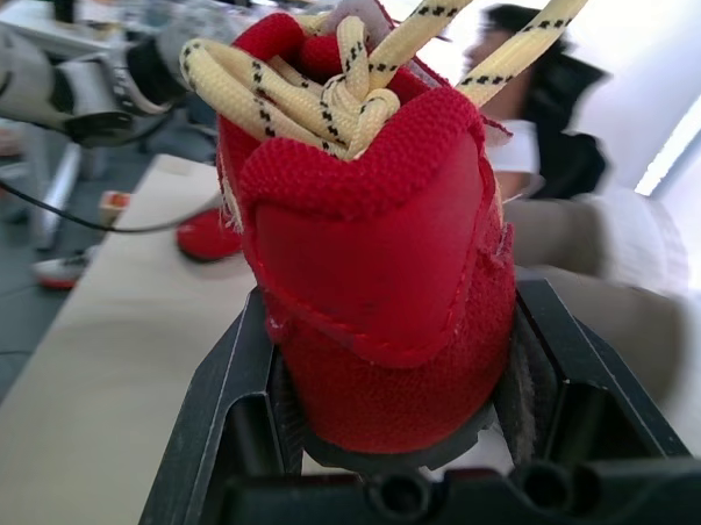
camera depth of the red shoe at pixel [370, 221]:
5.5 cm
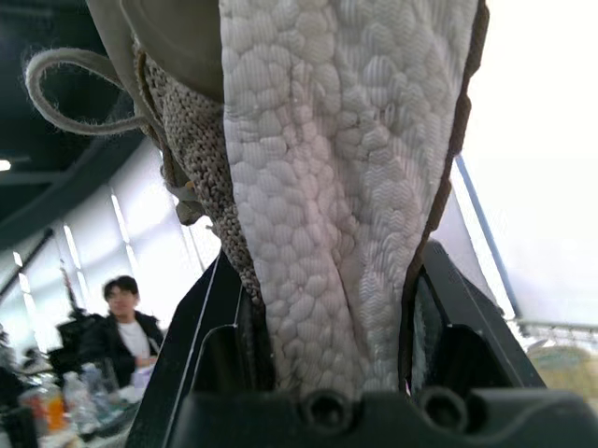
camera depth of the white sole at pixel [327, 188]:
6.5 cm
